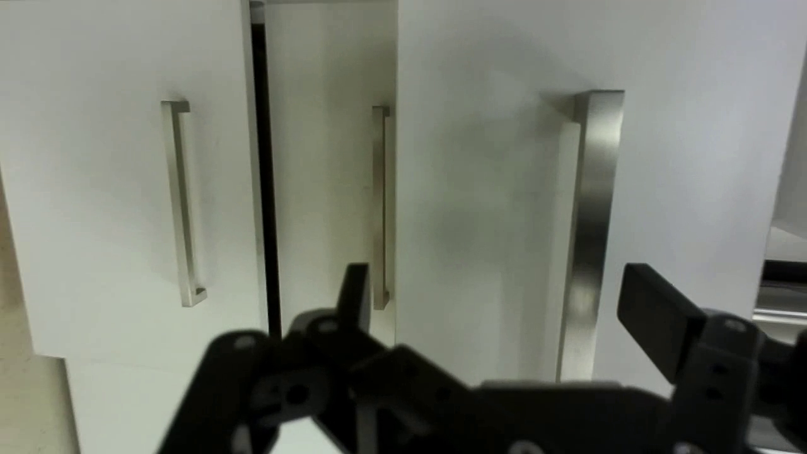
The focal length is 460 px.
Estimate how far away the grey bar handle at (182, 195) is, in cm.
57.9
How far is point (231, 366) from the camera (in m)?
0.10
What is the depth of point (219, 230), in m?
0.59
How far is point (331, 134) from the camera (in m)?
0.56
